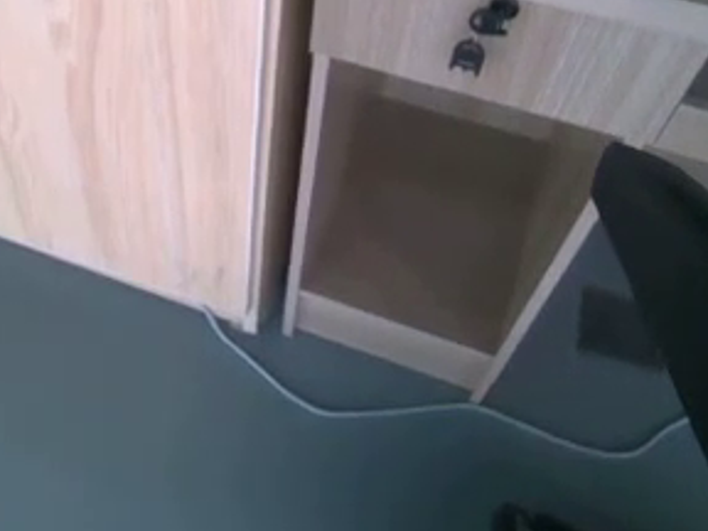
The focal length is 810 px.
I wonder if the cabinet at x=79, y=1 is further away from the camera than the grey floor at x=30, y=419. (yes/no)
no

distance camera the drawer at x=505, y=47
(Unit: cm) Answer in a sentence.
The drawer at x=505, y=47 is at a depth of 66.8 centimeters.

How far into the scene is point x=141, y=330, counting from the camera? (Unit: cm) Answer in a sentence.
The z-distance from the camera to point x=141, y=330 is 116.2 centimeters.

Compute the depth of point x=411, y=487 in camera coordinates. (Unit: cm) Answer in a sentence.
From the viewpoint of this photo, point x=411, y=487 is 110.7 centimeters away.

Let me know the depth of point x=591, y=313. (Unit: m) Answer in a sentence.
The distance between the lens and point x=591, y=313 is 1.288 meters.

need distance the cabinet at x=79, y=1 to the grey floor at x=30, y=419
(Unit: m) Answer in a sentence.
In the real scene, the cabinet at x=79, y=1 and the grey floor at x=30, y=419 are separated by 0.611 meters, point to point.

